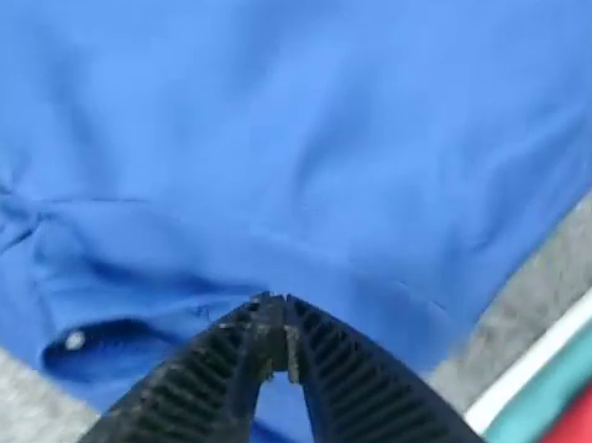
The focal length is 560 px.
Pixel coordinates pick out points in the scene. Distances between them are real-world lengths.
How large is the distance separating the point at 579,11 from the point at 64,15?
5.69 inches

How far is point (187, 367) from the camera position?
0.347 feet

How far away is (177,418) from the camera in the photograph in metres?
0.093

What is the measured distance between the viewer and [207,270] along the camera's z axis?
166mm

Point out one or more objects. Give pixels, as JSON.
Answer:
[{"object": "white button", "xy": [72, 342]}]

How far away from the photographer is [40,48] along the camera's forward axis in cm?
15.9

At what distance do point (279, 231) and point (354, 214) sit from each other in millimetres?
23

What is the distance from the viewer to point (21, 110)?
0.162 metres

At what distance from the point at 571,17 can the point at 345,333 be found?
11.7cm

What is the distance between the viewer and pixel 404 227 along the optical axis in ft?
0.549

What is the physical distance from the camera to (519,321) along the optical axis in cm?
18.5

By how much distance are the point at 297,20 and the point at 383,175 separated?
5.1 centimetres

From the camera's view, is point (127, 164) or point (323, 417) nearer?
point (323, 417)

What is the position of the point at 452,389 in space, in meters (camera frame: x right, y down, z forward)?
(0.054, 0.058, 0.189)

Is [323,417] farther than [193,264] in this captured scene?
No

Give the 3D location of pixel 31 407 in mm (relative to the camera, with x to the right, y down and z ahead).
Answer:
(-85, 60, 184)

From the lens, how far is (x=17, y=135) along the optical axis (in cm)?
16.3

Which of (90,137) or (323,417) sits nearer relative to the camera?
(323,417)
